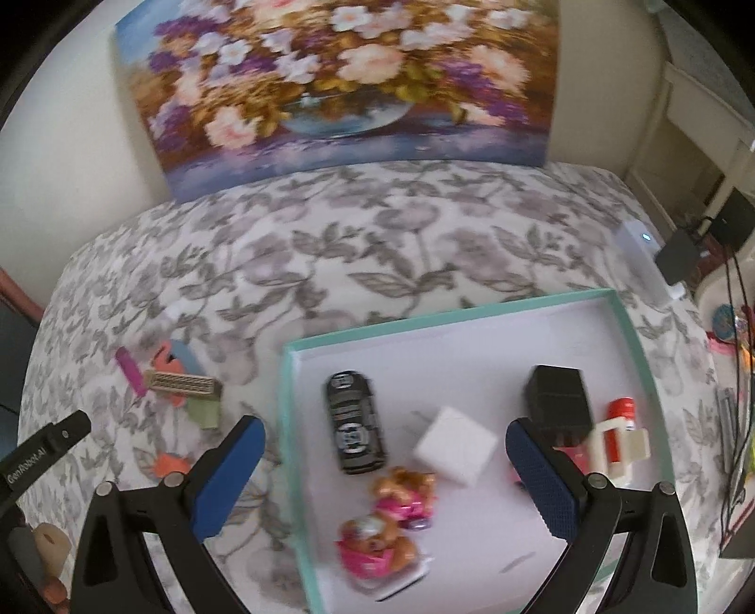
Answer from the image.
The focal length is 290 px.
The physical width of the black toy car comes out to 3.2 cm.
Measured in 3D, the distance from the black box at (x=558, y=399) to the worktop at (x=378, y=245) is 21.1 cm.
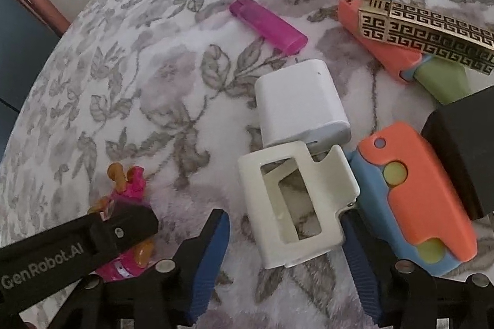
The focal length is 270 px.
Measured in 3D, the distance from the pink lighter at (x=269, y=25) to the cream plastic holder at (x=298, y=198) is 12.4 cm.
